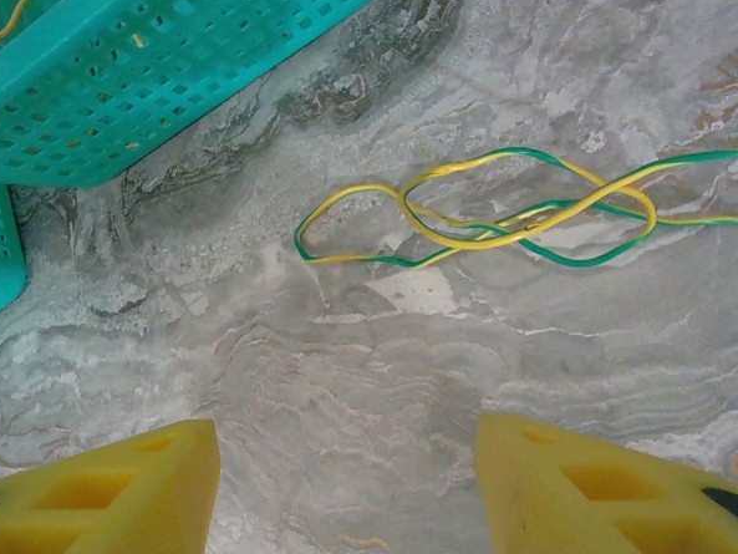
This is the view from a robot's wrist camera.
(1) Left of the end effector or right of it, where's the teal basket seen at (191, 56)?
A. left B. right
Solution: A. left
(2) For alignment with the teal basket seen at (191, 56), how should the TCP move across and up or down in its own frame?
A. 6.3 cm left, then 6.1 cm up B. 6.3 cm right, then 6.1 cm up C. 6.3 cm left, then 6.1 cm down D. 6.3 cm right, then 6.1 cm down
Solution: A. 6.3 cm left, then 6.1 cm up
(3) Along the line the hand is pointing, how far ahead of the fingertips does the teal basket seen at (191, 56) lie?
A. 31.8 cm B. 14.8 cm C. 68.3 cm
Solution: B. 14.8 cm
